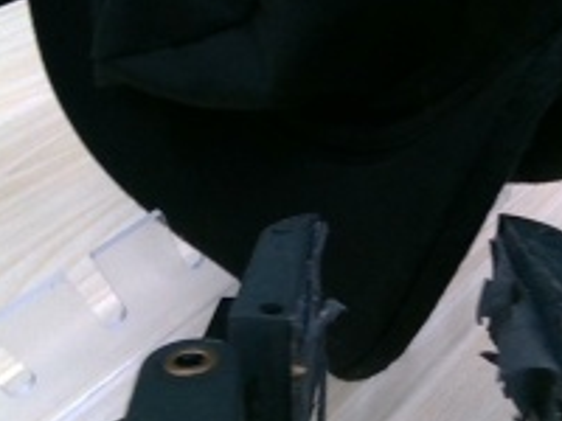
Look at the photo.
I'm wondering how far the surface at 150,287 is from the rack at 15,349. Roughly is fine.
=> Around 5 cm, point to point.
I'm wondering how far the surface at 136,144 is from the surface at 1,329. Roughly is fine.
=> Around 7 cm, point to point.
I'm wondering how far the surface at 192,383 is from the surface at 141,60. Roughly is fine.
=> Around 11 cm, point to point.
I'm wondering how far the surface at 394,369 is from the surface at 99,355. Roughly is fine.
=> Around 12 cm, point to point.
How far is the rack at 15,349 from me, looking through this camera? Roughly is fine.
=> I'd estimate 21 cm.
